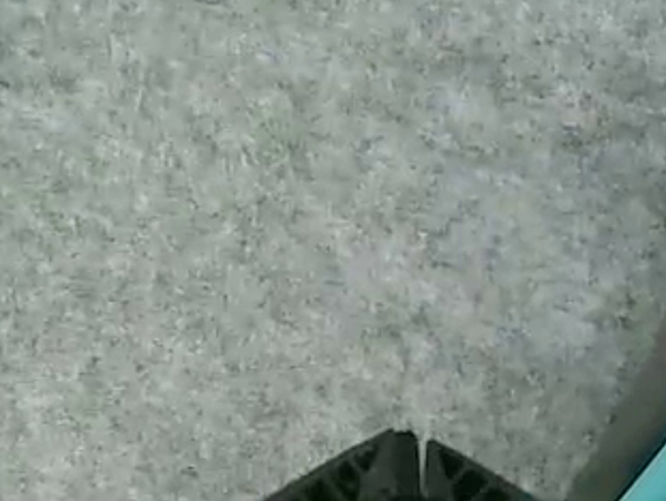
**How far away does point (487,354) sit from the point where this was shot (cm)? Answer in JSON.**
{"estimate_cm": 27.3}

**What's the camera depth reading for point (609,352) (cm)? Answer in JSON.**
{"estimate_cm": 27.1}

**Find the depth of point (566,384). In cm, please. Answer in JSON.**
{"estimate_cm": 27.2}

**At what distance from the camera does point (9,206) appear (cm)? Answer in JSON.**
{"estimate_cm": 27.5}

